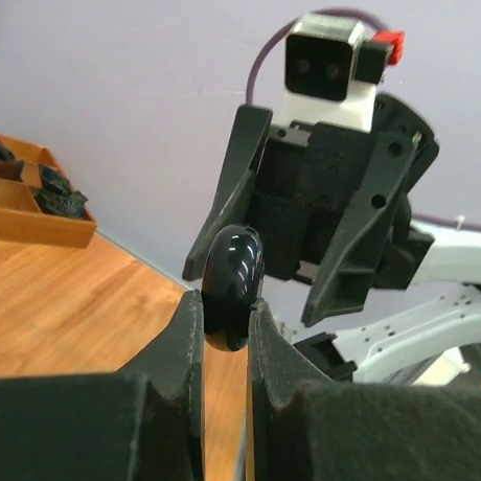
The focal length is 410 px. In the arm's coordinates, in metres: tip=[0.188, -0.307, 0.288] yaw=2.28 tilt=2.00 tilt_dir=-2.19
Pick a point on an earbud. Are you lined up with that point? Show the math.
Earbud: at (235, 261)
Going straight down, the gripper lands at: (227, 305)
Gap right in the image ≈ -0.006 m
Gap up in the image ≈ -0.001 m
Image right, in the arm's axes = (cos(yaw), sin(yaw)) = (cos(2.28), sin(2.28)) = (-0.651, 0.759)
Image up, in the arm's axes = (-sin(yaw), cos(yaw)) = (-0.759, -0.651)
Move = gap right × image right + gap up × image up = -0.006 × (-0.651, 0.759) + (-0.001) × (-0.759, -0.651) = (0.005, -0.004) m
Target = tip + move = (0.188, -0.307) + (0.005, -0.004) = (0.193, -0.311) m
Length of the move = √(0.005² + (-0.004)²) = 0.006 m
Lined up (within 0.02 m)? 0.006 < 0.02, so yes
